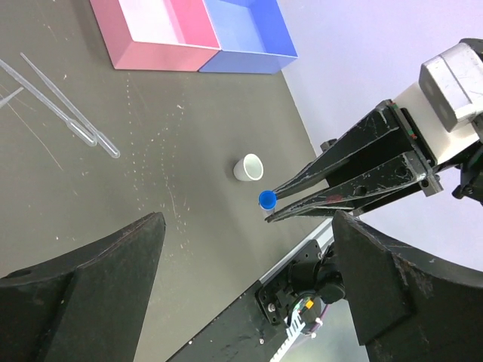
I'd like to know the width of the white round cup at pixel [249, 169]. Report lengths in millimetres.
50
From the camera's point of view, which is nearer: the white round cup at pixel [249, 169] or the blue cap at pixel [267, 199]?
blue cap
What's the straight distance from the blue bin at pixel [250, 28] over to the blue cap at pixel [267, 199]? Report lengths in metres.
0.565
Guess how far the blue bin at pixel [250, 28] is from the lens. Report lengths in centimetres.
65.4
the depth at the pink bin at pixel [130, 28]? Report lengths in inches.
14.0
